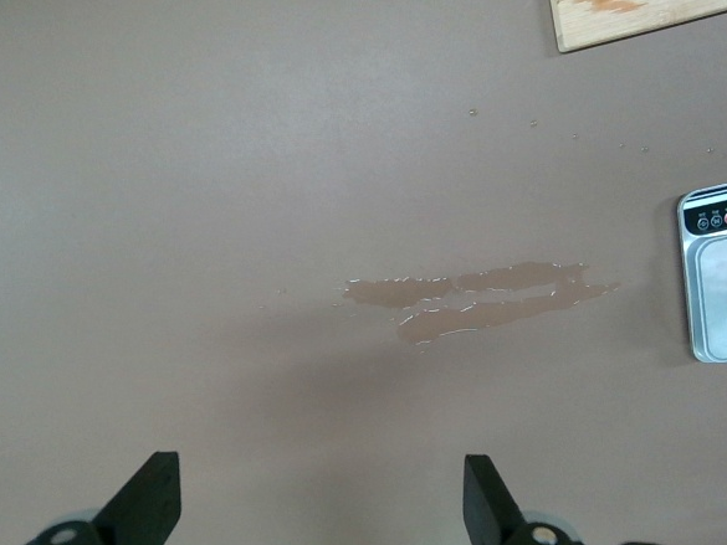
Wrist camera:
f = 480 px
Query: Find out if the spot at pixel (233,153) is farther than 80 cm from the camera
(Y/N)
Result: N.
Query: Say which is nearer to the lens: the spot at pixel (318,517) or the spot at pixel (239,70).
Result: The spot at pixel (239,70).
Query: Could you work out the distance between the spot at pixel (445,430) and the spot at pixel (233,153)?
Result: ~41.8 cm.
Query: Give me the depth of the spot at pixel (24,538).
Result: ~61.7 cm.
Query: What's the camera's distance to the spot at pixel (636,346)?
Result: ~58.3 cm.
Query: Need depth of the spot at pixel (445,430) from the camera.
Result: ~59.9 cm.
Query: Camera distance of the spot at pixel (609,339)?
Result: ~58.1 cm.
